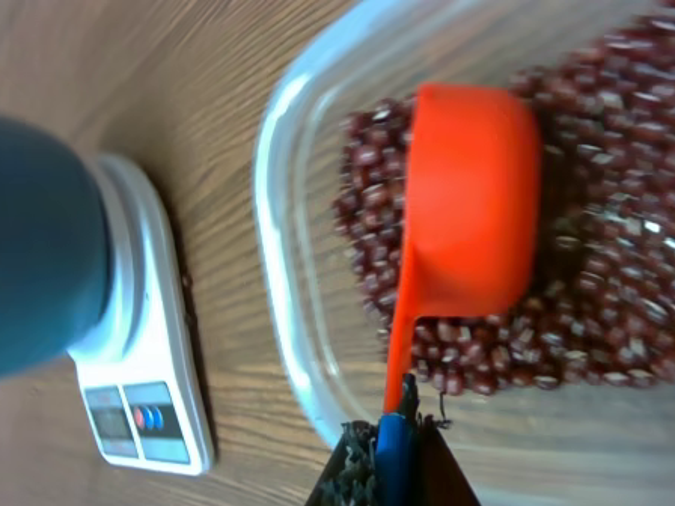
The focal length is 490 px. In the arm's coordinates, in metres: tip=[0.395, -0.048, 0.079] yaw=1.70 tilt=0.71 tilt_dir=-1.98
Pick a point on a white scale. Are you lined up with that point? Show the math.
White scale: pixel (131, 356)
Spot straight below the gripper: (527, 376)
Gap right in the image ≈ -0.278 m
Gap up in the image ≈ -0.044 m, after correcting for the viewing angle (in raw pixels, the point is above the landing spot)
Image right, in the arm's axes = (cos(yaw), sin(yaw)) = (cos(1.70), sin(1.70)) = (-0.129, 0.992)
Image up, in the arm's axes = (-sin(yaw), cos(yaw)) = (-0.992, -0.129)
Move = gap right · image right + gap up · image up = -0.278 · (-0.129, 0.992) + (-0.044) · (-0.992, -0.129) = (0.080, -0.270) m
Target = tip + move = (0.395, -0.048) + (0.080, -0.270) = (0.475, -0.318) m
Length of the move = √(0.080² + (-0.270)²) = 0.282 m
Lined up (within 0.02 m)? 0.282 ≥ 0.02, so no
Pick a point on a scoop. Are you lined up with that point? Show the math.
Scoop: pixel (473, 187)
Spot straight below the gripper: (527, 376)
Gap right in the image ≈ -0.001 m
Gap up in the image ≈ 0.052 m
Image right, in the arm's axes = (cos(yaw), sin(yaw)) = (cos(1.70), sin(1.70)) = (-0.129, 0.992)
Image up, in the arm's axes = (-sin(yaw), cos(yaw)) = (-0.992, -0.129)
Move = gap right · image right + gap up · image up = -0.001 · (-0.129, 0.992) + 0.052 · (-0.992, -0.129) = (-0.051, -0.008) m
Target = tip + move = (0.395, -0.048) + (-0.051, -0.008) = (0.344, -0.056) m
Length of the move = √((-0.051)² + (-0.008)²) = 0.052 m
Lined up (within 0.02 m)? 0.052 ≥ 0.02, so no
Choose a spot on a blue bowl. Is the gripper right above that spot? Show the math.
Blue bowl: pixel (17, 223)
Spot straight below the gripper: (527, 376)
Gap right in the image ≈ -0.241 m
Gap up in the image ≈ 0.042 m
Image right, in the arm's axes = (cos(yaw), sin(yaw)) = (cos(1.70), sin(1.70)) = (-0.129, 0.992)
Image up, in the arm's axes = (-sin(yaw), cos(yaw)) = (-0.992, -0.129)
Move = gap right · image right + gap up · image up = -0.241 · (-0.129, 0.992) + 0.042 · (-0.992, -0.129) = (-0.011, -0.244) m
Target = tip + move = (0.395, -0.048) + (-0.011, -0.244) = (0.384, -0.292) m
Length of the move = √((-0.011)² + (-0.244)²) = 0.244 m
Lined up (within 0.02 m)? 0.244 ≥ 0.02, so no
